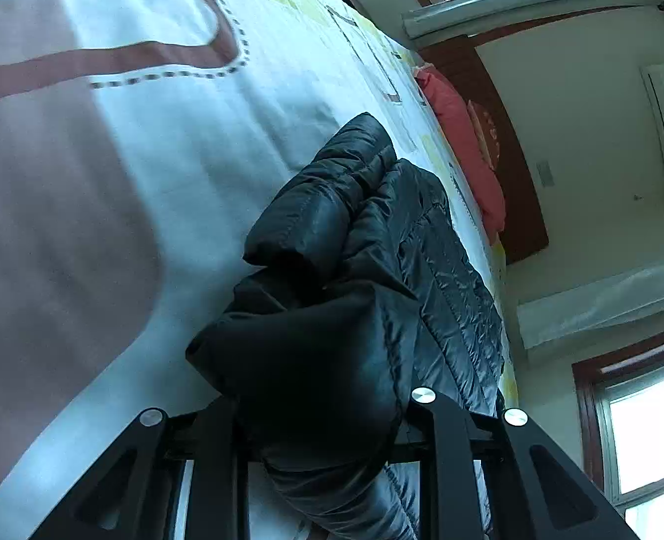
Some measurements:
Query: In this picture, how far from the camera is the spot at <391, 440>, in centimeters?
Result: around 7.0 centimeters
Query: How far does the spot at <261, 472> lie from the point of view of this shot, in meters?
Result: around 0.116 meters
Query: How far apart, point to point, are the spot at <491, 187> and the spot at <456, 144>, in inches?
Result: around 11.0 inches
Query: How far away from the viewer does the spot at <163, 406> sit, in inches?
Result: around 3.7 inches
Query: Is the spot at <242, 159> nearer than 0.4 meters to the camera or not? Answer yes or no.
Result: yes
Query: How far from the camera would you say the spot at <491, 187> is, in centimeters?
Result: around 126.0 centimeters
